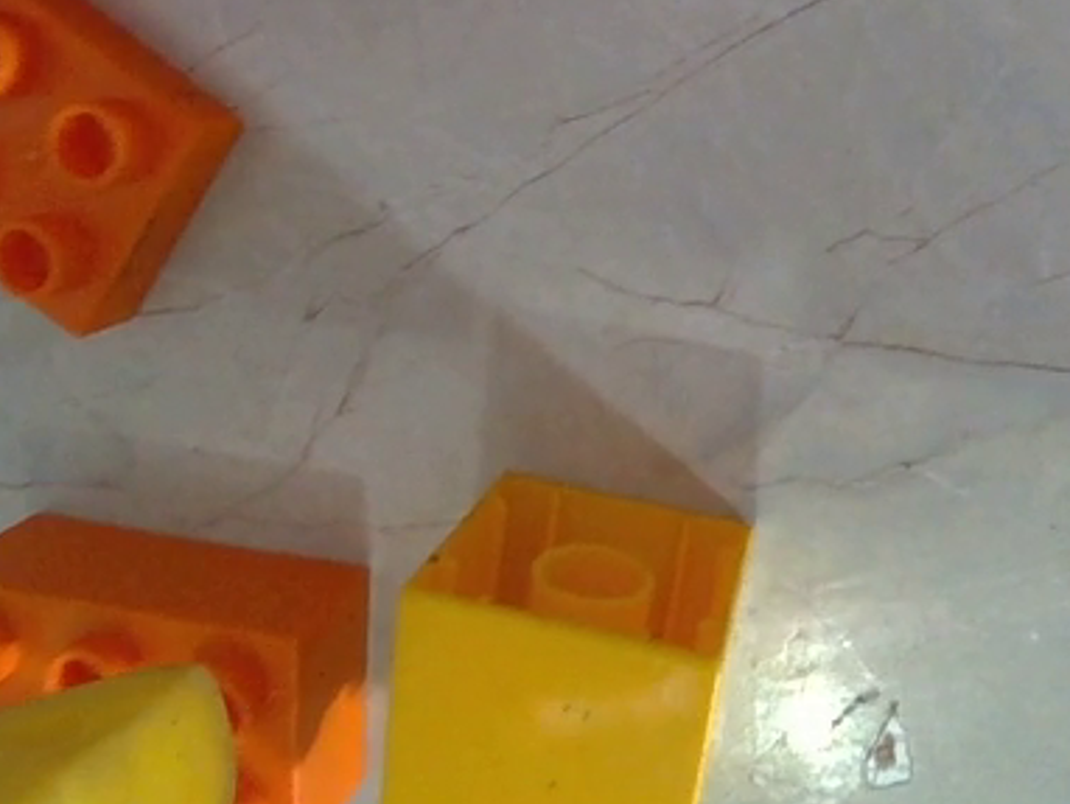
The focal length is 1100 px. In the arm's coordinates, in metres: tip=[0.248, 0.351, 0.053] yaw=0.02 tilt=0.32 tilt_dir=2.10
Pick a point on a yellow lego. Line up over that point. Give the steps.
Yellow lego: pixel (550, 724)
Going straight down, the gripper lands at: (721, 655)
Error right in the image: about -0.016 m
Error up in the image: about -0.008 m
Image right, in the arm's axes = (cos(yaw), sin(yaw)) = (cos(0.02), sin(0.02)) = (1.000, 0.020)
Image up, in the arm's axes = (-sin(yaw), cos(yaw)) = (-0.020, 1.000)
Move = error right * image right + error up * image up = -0.016 * (1.000, 0.020) + (-0.008) * (-0.020, 1.000) = (-0.016, -0.008) m
Target = tip + move = (0.248, 0.351) + (-0.016, -0.008) = (0.232, 0.343) m
Distance to move = sqrt((-0.016)^2 + (-0.008)^2) = 0.018 m
Lined up to begin with (within 0.02 m)? 0.018 < 0.02, so yes
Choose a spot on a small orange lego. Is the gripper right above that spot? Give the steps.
Small orange lego: pixel (49, 144)
Going straight down, the gripper lands at: (721, 655)
Error right in the image: about -0.075 m
Error up in the image: about 0.049 m
Image right, in the arm's axes = (cos(yaw), sin(yaw)) = (cos(0.02), sin(0.02)) = (1.000, 0.020)
Image up, in the arm's axes = (-sin(yaw), cos(yaw)) = (-0.020, 1.000)
Move = error right * image right + error up * image up = -0.075 * (1.000, 0.020) + 0.049 * (-0.020, 1.000) = (-0.076, 0.048) m
Target = tip + move = (0.248, 0.351) + (-0.076, 0.048) = (0.172, 0.399) m
Distance to move = sqrt((-0.076)^2 + 0.048^2) = 0.090 m
Lined up (within 0.02 m)? 0.090 >= 0.02, so no
